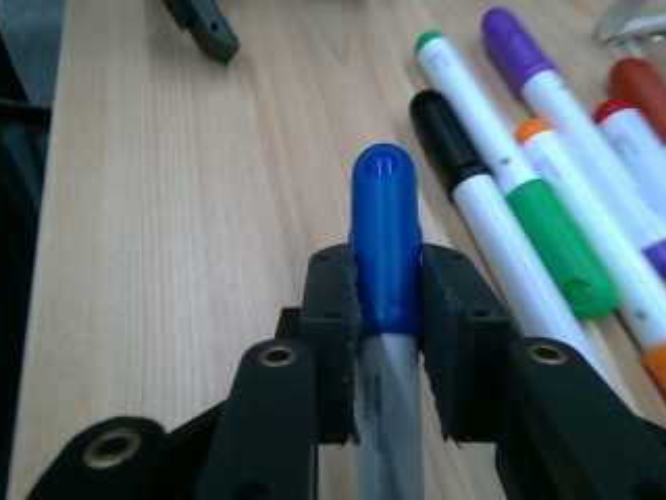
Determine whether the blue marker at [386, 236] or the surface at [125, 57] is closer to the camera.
The blue marker at [386, 236].

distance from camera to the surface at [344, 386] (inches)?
About 2.8 inches.

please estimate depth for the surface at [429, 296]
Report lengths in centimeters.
About 8.9 centimeters.

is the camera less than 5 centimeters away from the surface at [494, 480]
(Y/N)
N.

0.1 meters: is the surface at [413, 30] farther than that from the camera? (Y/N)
Y.

